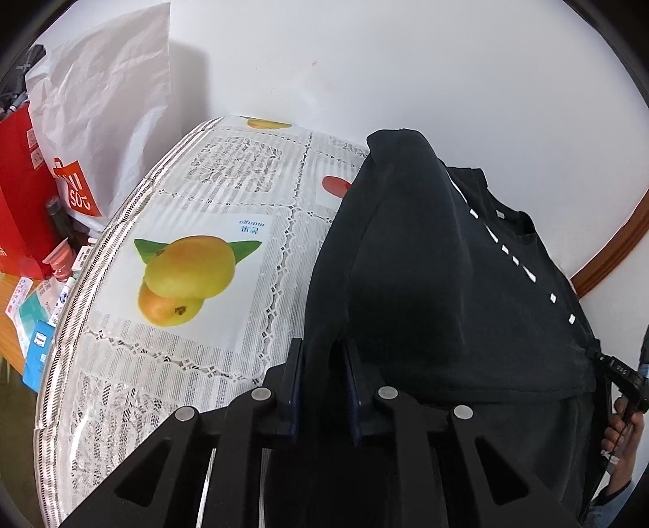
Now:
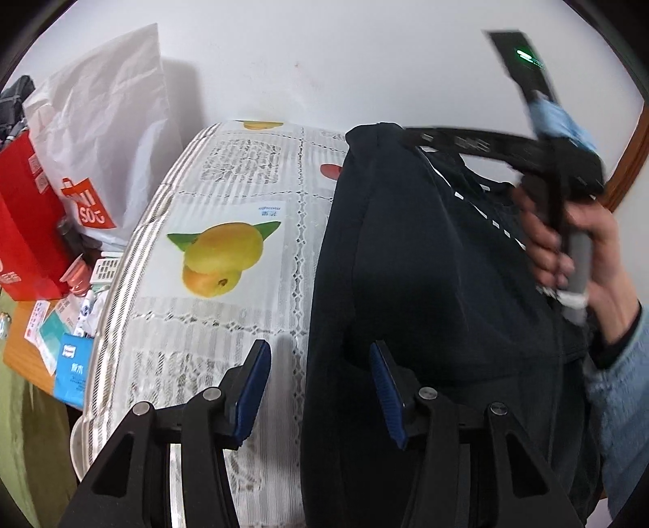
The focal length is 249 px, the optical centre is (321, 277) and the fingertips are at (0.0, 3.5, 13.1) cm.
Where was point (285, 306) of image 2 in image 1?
[250, 348]
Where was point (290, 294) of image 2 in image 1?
[259, 334]
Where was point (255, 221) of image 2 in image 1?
[232, 238]
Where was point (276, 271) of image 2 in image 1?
[245, 303]
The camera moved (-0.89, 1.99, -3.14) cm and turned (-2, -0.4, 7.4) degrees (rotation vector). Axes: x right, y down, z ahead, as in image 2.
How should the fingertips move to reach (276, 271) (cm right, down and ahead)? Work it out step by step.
In image 1: (245, 303)
Lens distortion: small
With the camera's turn undone = (245, 303) rotated by (2, 0.4, -7.4) degrees = (251, 304)
Shift in y = 304 - 271 = 33 px
Pixels from centre = 304 - 277 = 27 px
Depth = (focal length * move down - pixels from centre * move ahead) / shift = (249 * 1.99 - 27 * (-3.14)) / 33 = (495.51 - (-84.78)) / 33 = 580.29 / 33 = 17.6 cm
Right of the camera = (x - centre x) * depth / focal length = (276 - 321) * 17.6 / 249 = -3.2 cm
Down from the camera = (y - centre y) * depth / focal length = (271 - 277) * 17.6 / 249 = -0.4 cm
Offset = (right, down, depth) - fingertips = (-3.2, -0.4, 17.6) - (0.0, 3.5, 13.1) = (-3.2, -3.9, 4.5) cm
Would closing now pinch that exact spot? no
